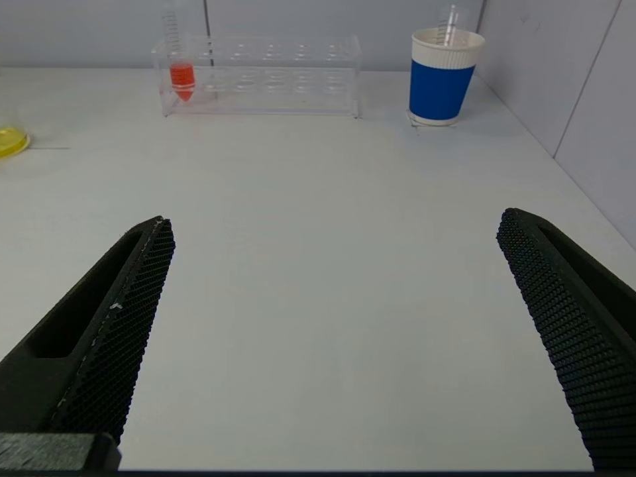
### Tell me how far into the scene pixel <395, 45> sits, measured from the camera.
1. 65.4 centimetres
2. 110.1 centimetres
1

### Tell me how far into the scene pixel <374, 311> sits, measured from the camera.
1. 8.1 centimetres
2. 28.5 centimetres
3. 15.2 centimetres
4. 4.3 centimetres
2

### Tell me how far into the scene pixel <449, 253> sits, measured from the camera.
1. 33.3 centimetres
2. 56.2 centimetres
1

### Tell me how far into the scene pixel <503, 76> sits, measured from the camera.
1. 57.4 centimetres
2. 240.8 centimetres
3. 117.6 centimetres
1

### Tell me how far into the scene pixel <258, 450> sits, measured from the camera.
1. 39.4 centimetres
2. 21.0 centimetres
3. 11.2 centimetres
2

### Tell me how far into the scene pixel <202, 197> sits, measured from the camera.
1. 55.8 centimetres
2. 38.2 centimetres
2

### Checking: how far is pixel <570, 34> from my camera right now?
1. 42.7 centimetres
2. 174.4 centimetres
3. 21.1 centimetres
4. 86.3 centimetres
1

